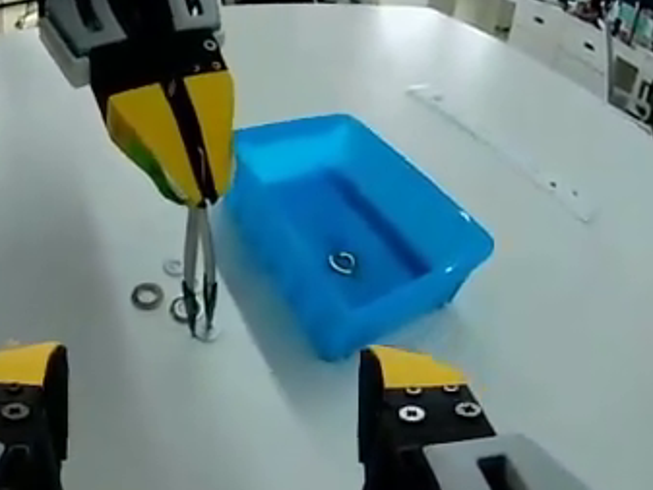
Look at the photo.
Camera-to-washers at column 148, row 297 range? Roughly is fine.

22cm.

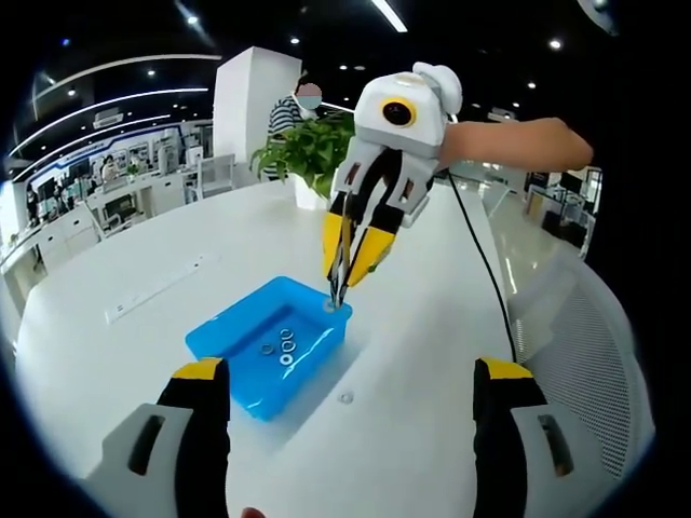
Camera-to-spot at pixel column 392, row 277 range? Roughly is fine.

42cm.

